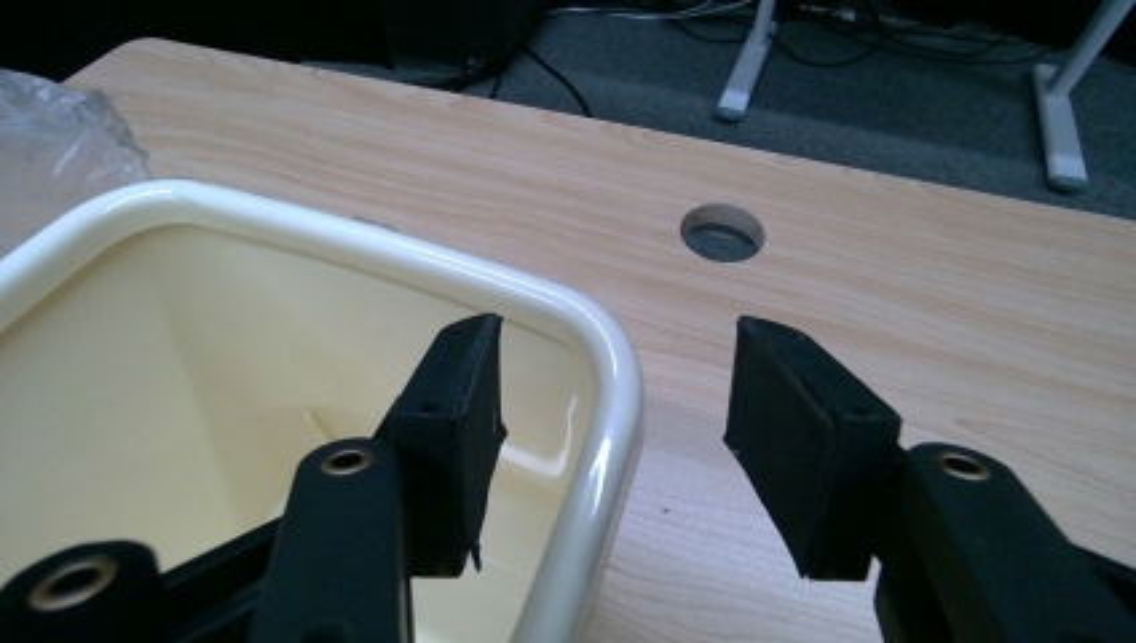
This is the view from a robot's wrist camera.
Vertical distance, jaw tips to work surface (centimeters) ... 15.9
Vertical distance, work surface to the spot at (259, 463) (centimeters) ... 3.9
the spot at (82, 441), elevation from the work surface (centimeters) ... 10.4
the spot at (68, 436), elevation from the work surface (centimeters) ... 10.9
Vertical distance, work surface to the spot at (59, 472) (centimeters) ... 10.2
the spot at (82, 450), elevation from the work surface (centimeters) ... 10.2
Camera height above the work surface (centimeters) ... 25.4
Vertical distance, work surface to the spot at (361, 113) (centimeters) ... 0.0
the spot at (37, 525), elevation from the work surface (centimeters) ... 9.6
